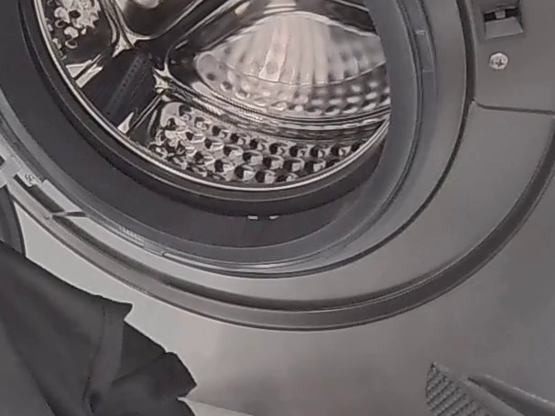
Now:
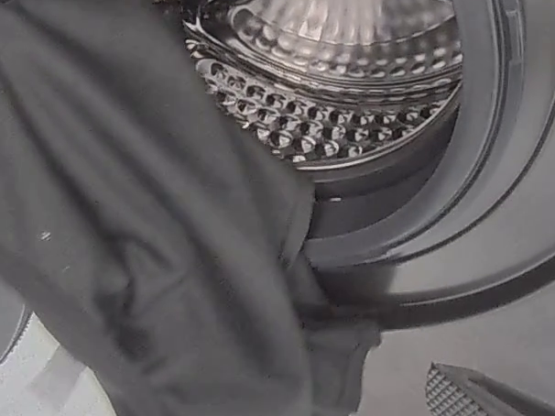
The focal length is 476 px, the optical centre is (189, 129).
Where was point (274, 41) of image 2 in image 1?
[236, 85]
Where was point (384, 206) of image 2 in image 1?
[332, 213]
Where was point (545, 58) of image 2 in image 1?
[452, 68]
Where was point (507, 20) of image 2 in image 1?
[418, 38]
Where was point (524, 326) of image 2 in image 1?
[470, 311]
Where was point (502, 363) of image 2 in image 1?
[457, 352]
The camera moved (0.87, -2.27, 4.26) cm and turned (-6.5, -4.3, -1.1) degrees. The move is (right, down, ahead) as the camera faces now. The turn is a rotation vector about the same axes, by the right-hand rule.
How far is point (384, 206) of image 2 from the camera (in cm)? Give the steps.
Same point in image 1: (332, 213)
Lens distortion: too large to triangulate
Depth by eye ≈ 25.8 cm
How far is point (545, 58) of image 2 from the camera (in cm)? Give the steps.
Same point in image 1: (452, 68)
Lens distortion: too large to triangulate
Depth by eye ≈ 14.8 cm
